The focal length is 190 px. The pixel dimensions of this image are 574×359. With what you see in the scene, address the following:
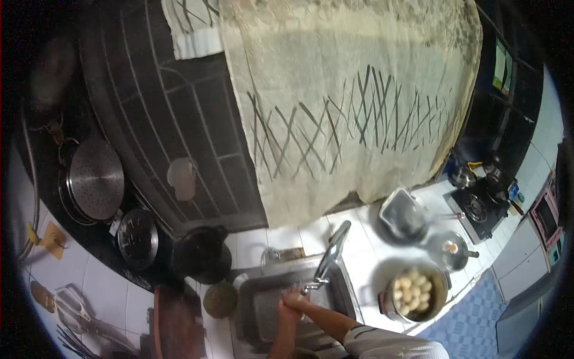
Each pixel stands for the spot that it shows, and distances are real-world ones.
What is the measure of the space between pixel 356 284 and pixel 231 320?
1.742ft

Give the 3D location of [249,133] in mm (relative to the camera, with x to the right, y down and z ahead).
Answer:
(-108, -135, 468)

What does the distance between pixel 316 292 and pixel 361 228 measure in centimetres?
38.2

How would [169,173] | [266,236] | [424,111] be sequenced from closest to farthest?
[424,111]
[169,173]
[266,236]

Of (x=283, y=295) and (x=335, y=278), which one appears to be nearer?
(x=283, y=295)

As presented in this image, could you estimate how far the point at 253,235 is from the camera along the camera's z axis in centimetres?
83.2

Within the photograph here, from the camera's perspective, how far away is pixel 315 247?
0.77 m

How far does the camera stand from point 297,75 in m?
0.39

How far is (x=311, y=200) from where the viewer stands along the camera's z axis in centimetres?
70.3

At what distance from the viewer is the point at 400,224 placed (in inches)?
28.50

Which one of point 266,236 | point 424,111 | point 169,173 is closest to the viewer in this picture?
point 424,111

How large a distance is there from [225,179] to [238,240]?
28.8 cm

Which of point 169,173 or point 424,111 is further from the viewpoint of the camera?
point 169,173

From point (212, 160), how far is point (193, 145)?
0.352 ft

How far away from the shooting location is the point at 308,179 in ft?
2.06

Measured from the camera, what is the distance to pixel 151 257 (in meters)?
0.58

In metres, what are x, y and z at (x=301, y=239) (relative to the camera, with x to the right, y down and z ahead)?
(0.050, 0.250, 0.811)

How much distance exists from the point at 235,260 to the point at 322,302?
47.6 centimetres

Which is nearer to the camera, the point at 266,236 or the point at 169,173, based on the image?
the point at 169,173

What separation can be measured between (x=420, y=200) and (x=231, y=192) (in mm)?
964

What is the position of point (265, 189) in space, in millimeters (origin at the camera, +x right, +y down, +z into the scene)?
(-82, 14, 606)

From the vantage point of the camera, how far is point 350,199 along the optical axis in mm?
919

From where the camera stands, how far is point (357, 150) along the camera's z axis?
648mm
